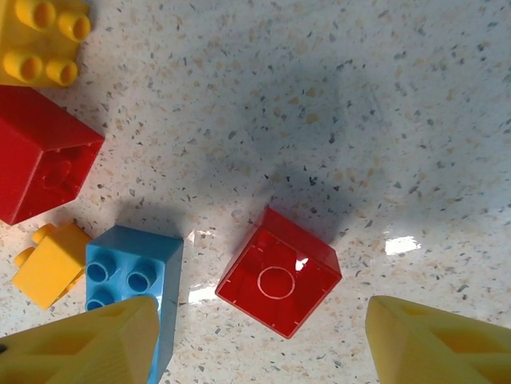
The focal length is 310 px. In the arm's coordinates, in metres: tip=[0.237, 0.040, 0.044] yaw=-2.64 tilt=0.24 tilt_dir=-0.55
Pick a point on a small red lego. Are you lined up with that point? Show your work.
Small red lego: pixel (284, 271)
Spot straight below the gripper: (266, 285)
Gap right in the picture ≈ 0.006 m
Gap up in the picture ≈ 0.005 m
Picture right, in the arm's axes = (cos(yaw), sin(yaw)) = (cos(-2.64), sin(-2.64)) = (-0.877, -0.481)
Picture up, in the arm's axes = (-sin(yaw), cos(yaw)) = (0.481, -0.877)
Move = gap right * picture right + gap up * picture up = 0.006 * (-0.877, -0.481) + 0.005 * (0.481, -0.877) = (-0.003, -0.007) m
Target = tip + move = (0.237, 0.040) + (-0.003, -0.007) = (0.234, 0.033) m
Distance to move = sqrt((-0.003)^2 + (-0.007)^2) = 0.008 m
Lined up (within 0.02 m)? 0.008 < 0.02, so yes
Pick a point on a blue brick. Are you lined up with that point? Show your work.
Blue brick: pixel (132, 263)
Spot straight below the gripper: (266, 285)
Gap right in the picture ≈ -0.051 m
Gap up in the picture ≈ 0.003 m
Picture right, in the arm's axes = (cos(yaw), sin(yaw)) = (cos(-2.64), sin(-2.64)) = (-0.877, -0.481)
Picture up, in the arm's axes = (-sin(yaw), cos(yaw)) = (0.481, -0.877)
Move = gap right * picture right + gap up * picture up = -0.051 * (-0.877, -0.481) + 0.003 * (0.481, -0.877) = (0.046, 0.022) m
Target = tip + move = (0.237, 0.040) + (0.046, 0.022) = (0.283, 0.062) m
Distance to move = sqrt(0.046^2 + 0.022^2) = 0.051 m
Lined up (within 0.02 m)? 0.051 >= 0.02, so no
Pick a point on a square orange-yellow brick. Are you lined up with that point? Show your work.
Square orange-yellow brick: pixel (52, 267)
Spot straight below the gripper: (266, 285)
Gap right in the picture ≈ -0.088 m
Gap up in the picture ≈ -0.003 m
Picture right, in the arm's axes = (cos(yaw), sin(yaw)) = (cos(-2.64), sin(-2.64)) = (-0.877, -0.481)
Picture up, in the arm's axes = (-sin(yaw), cos(yaw)) = (0.481, -0.877)
Move = gap right * picture right + gap up * picture up = -0.088 * (-0.877, -0.481) + (-0.003) * (0.481, -0.877) = (0.076, 0.045) m
Target = tip + move = (0.237, 0.040) + (0.076, 0.045) = (0.313, 0.085) m
Distance to move = sqrt(0.076^2 + 0.045^2) = 0.088 m
Lined up (within 0.02 m)? 0.088 >= 0.02, so no
